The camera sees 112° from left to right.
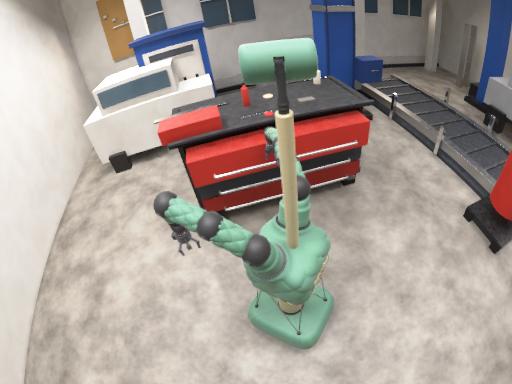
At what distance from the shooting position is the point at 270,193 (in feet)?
7.643

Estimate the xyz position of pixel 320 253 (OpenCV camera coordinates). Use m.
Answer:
(0.283, 0.270, 1.105)

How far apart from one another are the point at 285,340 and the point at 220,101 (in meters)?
2.074

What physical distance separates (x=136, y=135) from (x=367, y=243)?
121.64 inches

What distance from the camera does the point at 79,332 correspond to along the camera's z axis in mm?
1719

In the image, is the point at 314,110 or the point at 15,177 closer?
the point at 314,110

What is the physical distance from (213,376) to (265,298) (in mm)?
675

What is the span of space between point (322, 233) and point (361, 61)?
2828 millimetres

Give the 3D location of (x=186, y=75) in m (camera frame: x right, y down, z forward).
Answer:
(-0.994, -1.667, 3.403)

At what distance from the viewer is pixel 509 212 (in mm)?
1564

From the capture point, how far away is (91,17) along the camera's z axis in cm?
346.9

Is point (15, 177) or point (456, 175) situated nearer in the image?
point (15, 177)

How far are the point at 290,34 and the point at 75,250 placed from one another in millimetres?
5308

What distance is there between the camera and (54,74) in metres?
3.085

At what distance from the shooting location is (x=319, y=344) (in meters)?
1.546

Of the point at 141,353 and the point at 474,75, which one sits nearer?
the point at 141,353

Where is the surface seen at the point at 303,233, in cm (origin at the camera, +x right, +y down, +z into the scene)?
(21.4, 18.7, 115.5)

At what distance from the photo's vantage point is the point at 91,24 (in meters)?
3.558

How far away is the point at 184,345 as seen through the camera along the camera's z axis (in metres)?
1.645

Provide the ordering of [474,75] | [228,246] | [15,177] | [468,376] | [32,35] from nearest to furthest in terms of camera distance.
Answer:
1. [228,246]
2. [468,376]
3. [15,177]
4. [32,35]
5. [474,75]

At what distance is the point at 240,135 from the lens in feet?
6.612

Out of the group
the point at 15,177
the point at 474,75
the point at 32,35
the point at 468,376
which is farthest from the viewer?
the point at 474,75

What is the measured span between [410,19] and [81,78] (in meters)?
7.680
